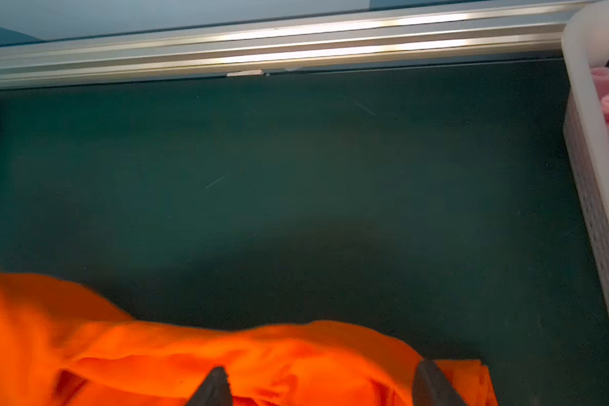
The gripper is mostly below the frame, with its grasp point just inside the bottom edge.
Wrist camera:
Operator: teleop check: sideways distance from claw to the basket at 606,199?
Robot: right 18.2 cm
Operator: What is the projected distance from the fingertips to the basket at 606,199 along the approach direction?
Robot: ~12.5 cm
